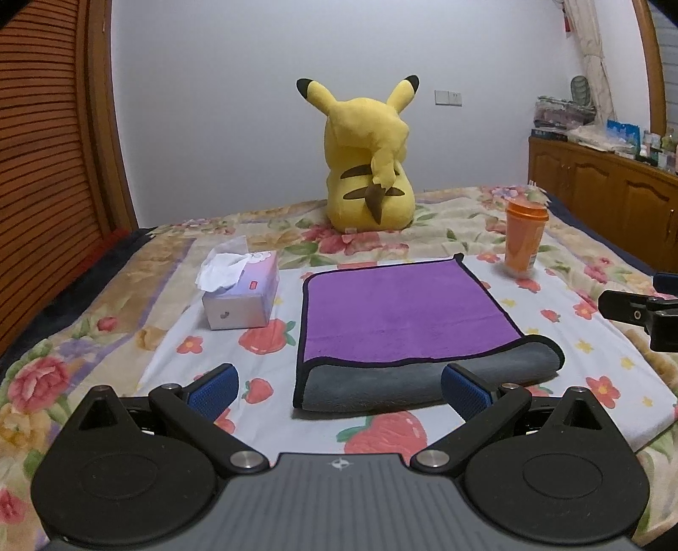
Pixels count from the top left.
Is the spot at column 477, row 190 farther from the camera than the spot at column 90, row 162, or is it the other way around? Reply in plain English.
It's the spot at column 477, row 190.

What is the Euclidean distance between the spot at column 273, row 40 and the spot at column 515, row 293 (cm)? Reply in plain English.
They're about 175.3 cm apart.

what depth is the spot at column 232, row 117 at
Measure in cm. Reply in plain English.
150.5 cm from the camera.

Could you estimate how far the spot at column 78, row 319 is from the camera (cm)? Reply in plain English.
About 45.4 cm from the camera.

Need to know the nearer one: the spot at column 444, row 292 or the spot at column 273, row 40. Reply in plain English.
The spot at column 444, row 292, I think.

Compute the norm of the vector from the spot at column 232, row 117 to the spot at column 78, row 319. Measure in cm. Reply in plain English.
Just about 148.5 cm.

